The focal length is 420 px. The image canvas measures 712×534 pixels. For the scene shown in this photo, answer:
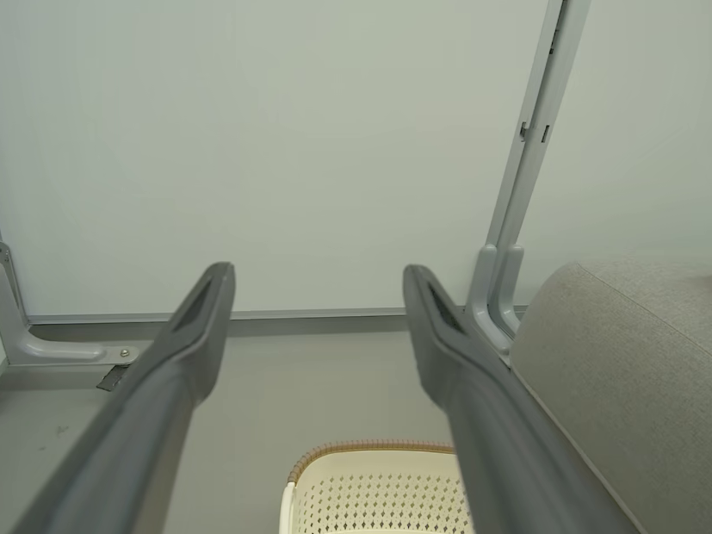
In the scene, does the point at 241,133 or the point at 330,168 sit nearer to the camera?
the point at 241,133

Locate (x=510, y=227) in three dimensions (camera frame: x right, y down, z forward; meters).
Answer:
(0.328, -0.084, 0.940)

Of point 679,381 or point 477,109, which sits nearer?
point 679,381

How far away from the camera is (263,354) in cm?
86.9

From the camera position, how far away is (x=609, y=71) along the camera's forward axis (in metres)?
0.835

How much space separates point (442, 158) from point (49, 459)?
32.83 inches

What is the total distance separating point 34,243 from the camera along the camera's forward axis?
679 millimetres

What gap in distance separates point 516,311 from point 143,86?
3.014 feet

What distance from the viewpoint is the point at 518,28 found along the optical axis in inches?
29.72

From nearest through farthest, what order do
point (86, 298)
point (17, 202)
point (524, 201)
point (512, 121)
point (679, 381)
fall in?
point (679, 381)
point (17, 202)
point (86, 298)
point (512, 121)
point (524, 201)

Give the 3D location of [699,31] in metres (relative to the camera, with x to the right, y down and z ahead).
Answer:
(0.665, -0.456, 0.846)

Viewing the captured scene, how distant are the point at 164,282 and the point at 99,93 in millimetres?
350

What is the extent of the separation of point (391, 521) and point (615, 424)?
1.011 ft

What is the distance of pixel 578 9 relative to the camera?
767mm

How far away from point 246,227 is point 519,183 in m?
0.557

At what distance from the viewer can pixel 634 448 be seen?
0.533m

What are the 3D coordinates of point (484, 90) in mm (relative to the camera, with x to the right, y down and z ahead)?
(233, -322, 788)

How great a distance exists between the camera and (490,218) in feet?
3.006

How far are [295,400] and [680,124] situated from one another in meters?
0.971

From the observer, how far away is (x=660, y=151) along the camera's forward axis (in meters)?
0.949

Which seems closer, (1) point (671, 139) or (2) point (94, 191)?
(2) point (94, 191)

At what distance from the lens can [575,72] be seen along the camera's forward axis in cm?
81.9

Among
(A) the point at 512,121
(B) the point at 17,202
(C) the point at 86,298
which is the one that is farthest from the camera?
(A) the point at 512,121
